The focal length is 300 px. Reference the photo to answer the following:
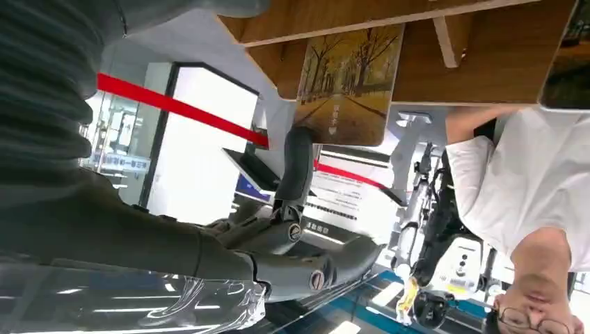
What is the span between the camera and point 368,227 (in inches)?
289.78

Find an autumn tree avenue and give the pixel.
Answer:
[351,83]

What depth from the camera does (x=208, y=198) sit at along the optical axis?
3734 mm

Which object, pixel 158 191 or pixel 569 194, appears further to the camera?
pixel 158 191

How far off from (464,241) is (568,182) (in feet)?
3.589

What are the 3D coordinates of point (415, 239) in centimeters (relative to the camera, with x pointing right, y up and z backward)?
(72.9, -42.2, -181.8)

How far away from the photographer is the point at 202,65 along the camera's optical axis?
11.180 feet

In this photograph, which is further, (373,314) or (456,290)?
(373,314)

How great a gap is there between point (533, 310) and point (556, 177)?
331mm

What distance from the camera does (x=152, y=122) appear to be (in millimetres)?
3494

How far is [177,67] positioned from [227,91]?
2.045 ft

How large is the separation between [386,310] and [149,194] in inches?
138.85

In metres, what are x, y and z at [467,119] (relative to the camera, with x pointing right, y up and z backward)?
(0.454, 0.132, -0.790)

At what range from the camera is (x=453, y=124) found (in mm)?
839

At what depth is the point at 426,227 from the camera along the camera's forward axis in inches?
74.02

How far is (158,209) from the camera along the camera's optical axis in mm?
3384

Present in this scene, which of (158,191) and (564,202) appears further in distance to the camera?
(158,191)

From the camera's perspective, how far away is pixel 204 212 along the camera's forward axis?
12.164 ft

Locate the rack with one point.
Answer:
(486, 62)
